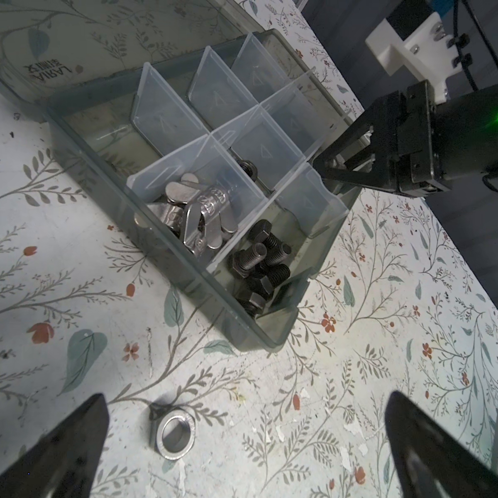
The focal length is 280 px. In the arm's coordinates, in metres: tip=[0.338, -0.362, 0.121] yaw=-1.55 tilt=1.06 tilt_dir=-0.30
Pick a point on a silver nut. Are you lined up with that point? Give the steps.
Silver nut: at (174, 435)
Spot straight below the gripper: (166, 414)
Gap right in the image ≈ 0.008 m
Gap up in the image ≈ -0.010 m
Image right, in the arm's axes = (cos(yaw), sin(yaw)) = (cos(-1.55), sin(-1.55)) = (0.021, -1.000)
Image up, in the arm's axes = (-sin(yaw), cos(yaw)) = (1.000, 0.021)
Move = gap right · image right + gap up · image up = 0.008 · (0.021, -1.000) + (-0.010) · (1.000, 0.021) = (-0.010, -0.008) m
Target = tip + move = (0.338, -0.362) + (-0.010, -0.008) = (0.328, -0.370) m
Length of the move = √((-0.010)² + (-0.008)²) = 0.013 m
Lined up (within 0.02 m)? 0.013 < 0.02, so yes
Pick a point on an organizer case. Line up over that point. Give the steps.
Organizer case: at (176, 276)
Spot straight below the gripper: (166, 414)
Gap right in the image ≈ -0.005 m, ignoring height (the point only appears right of the landing spot because of the viewpoint)
Gap up in the image ≈ 0.078 m
Image right, in the arm's axes = (cos(yaw), sin(yaw)) = (cos(-1.55), sin(-1.55)) = (0.021, -1.000)
Image up, in the arm's axes = (-sin(yaw), cos(yaw)) = (1.000, 0.021)
Move = gap right · image right + gap up · image up = -0.005 · (0.021, -1.000) + 0.078 · (1.000, 0.021) = (0.078, 0.007) m
Target = tip + move = (0.338, -0.362) + (0.078, 0.007) = (0.416, -0.355) m
Length of the move = √(0.078² + 0.007²) = 0.078 m
Lined up before the move (within 0.02 m)? 0.078 ≥ 0.02, so no
